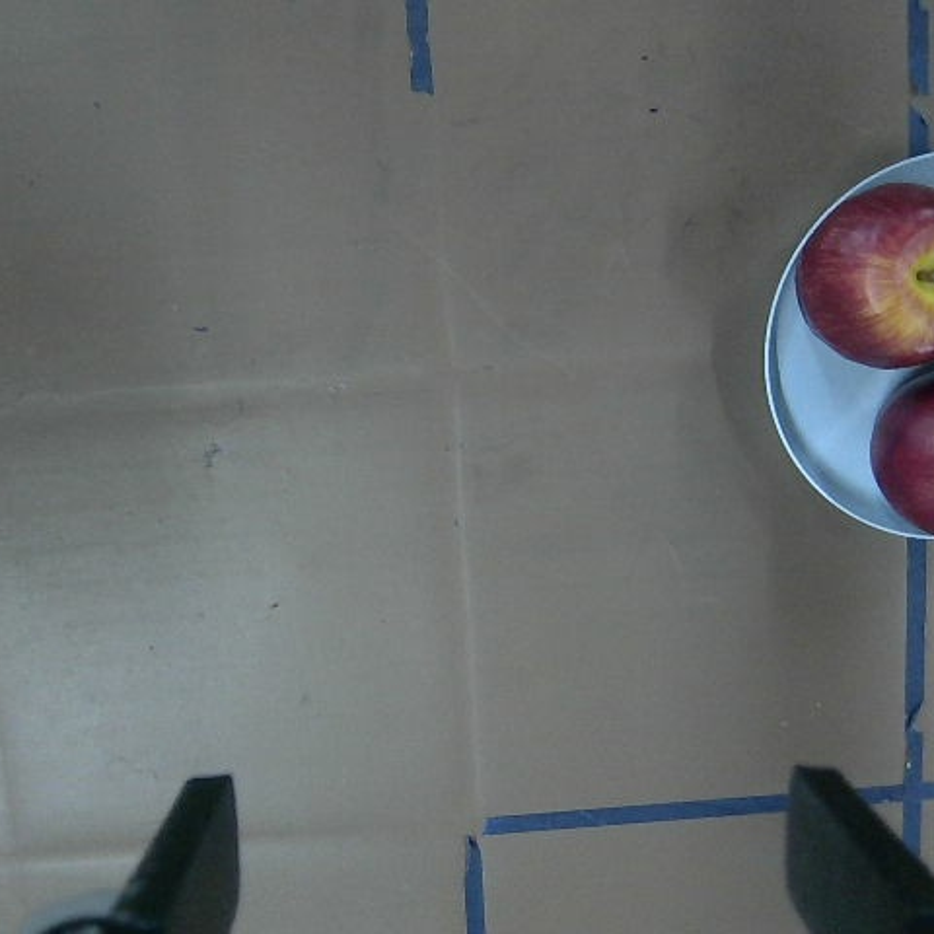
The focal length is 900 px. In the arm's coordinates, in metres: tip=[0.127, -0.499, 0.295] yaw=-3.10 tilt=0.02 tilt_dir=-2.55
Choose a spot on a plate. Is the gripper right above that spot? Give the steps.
Plate: pixel (827, 397)
Where the gripper would land: (458, 533)
Gap right in the picture ≈ 0.182 m
Gap up in the picture ≈ 0.065 m
Picture right, in the arm's axes = (cos(yaw), sin(yaw)) = (cos(-3.10), sin(-3.10)) = (-0.999, -0.042)
Picture up, in the arm's axes = (-sin(yaw), cos(yaw)) = (0.042, -0.999)
Move = gap right × picture right + gap up × picture up = 0.182 × (-0.999, -0.042) + 0.065 × (0.042, -0.999) = (-0.179, -0.073) m
Goal = tip + move = (0.127, -0.499) + (-0.179, -0.073) = (-0.052, -0.572) m
Length of the move = √((-0.179)² + (-0.073)²) = 0.193 m
Lined up (within 0.02 m)? 0.193 ≥ 0.02, so no
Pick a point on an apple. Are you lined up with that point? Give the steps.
Apple: pixel (899, 267)
Where the gripper would land: (458, 533)
Gap right in the picture ≈ 0.181 m
Gap up in the picture ≈ 0.120 m
Picture right, in the arm's axes = (cos(yaw), sin(yaw)) = (cos(-3.10), sin(-3.10)) = (-0.999, -0.042)
Picture up, in the arm's axes = (-sin(yaw), cos(yaw)) = (0.042, -0.999)
Move = gap right × picture right + gap up × picture up = 0.181 × (-0.999, -0.042) + 0.120 × (0.042, -0.999) = (-0.176, -0.127) m
Goal = tip + move = (0.127, -0.499) + (-0.176, -0.127) = (-0.049, -0.626) m
Length of the move = √((-0.176)² + (-0.127)²) = 0.217 m
Lined up (within 0.02 m)? 0.217 ≥ 0.02, so no
